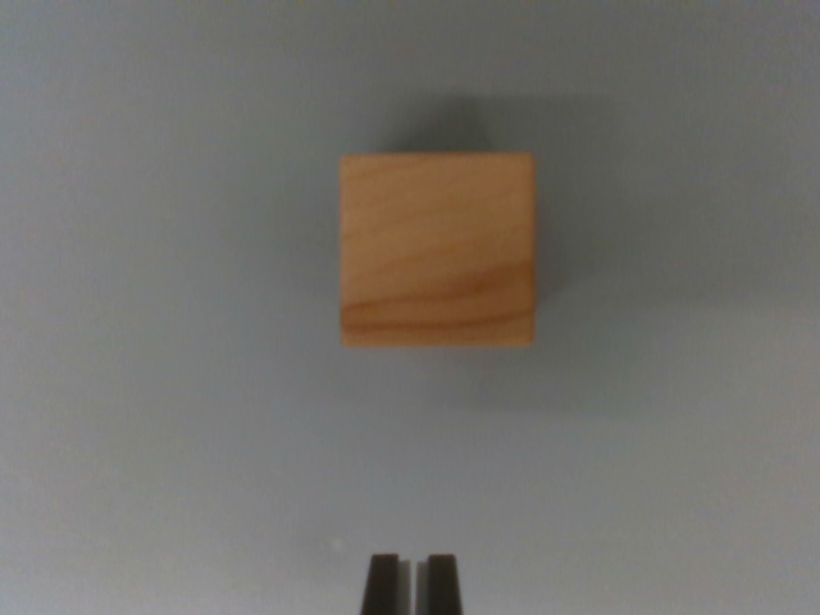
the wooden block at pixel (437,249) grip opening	0.044 meters.
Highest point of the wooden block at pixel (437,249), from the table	0.042 meters.
